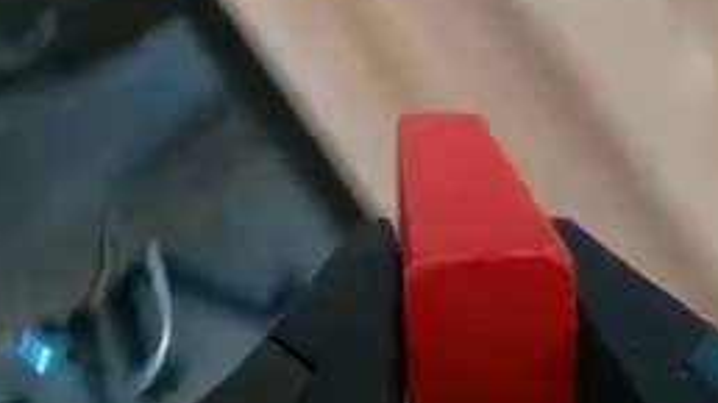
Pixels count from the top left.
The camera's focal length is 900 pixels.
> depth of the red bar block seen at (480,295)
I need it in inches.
The distance from the camera to the red bar block seen at (480,295) is 3.2 in.
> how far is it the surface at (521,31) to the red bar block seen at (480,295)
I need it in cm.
A straight line from the surface at (521,31) to the red bar block seen at (480,295) would be 20.6 cm long.
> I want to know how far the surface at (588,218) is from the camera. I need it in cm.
Relative to the camera, the surface at (588,218) sits at a depth of 28.9 cm.
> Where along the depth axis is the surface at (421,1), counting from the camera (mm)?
From the viewpoint of this photo, the surface at (421,1) is 286 mm away.
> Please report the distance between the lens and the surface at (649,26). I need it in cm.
Looking through the camera, the surface at (649,26) is about 25.5 cm away.
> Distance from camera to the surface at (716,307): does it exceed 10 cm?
yes
